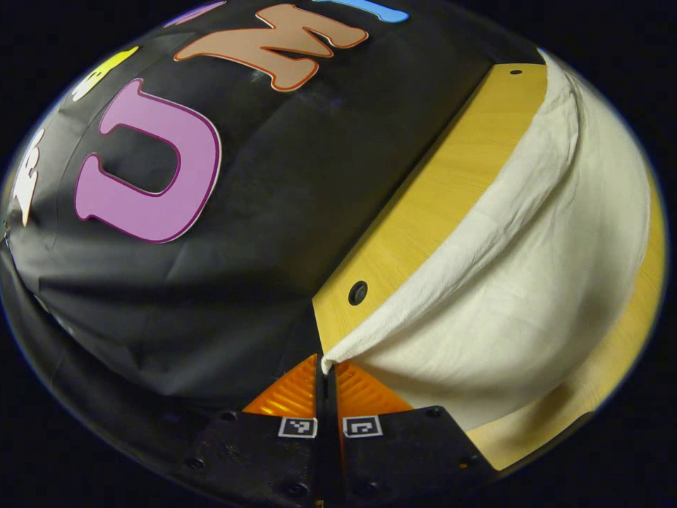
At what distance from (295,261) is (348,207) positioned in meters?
0.17

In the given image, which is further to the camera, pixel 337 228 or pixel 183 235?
pixel 337 228

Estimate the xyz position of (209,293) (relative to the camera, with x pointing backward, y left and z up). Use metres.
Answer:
(-0.412, 0.270, -0.094)

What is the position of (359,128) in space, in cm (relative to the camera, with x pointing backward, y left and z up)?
(-37.1, -4.2, 27.3)

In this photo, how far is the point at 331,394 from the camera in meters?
0.08

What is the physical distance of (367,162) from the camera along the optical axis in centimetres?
41.4

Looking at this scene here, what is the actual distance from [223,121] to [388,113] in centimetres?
31.5

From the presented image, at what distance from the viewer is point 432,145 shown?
46.5 cm

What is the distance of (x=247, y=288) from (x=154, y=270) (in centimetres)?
20.7

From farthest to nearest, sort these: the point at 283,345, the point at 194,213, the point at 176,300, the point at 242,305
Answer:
the point at 283,345 → the point at 242,305 → the point at 176,300 → the point at 194,213

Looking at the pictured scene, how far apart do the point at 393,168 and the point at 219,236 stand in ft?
1.26

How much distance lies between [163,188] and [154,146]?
0.295 ft

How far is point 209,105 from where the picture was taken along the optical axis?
0.816 feet

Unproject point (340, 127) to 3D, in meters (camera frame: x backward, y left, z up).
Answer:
(-0.358, -0.007, 0.266)

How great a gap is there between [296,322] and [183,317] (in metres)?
0.29

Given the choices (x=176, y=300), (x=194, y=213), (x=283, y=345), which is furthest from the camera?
(x=283, y=345)

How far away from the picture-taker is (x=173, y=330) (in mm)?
384

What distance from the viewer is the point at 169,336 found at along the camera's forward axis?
0.38 m

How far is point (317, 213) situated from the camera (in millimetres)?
429

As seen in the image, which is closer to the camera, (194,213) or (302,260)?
(194,213)

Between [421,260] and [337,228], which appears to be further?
[337,228]

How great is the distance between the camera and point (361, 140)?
385 mm

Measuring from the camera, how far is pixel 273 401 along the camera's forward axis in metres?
0.07
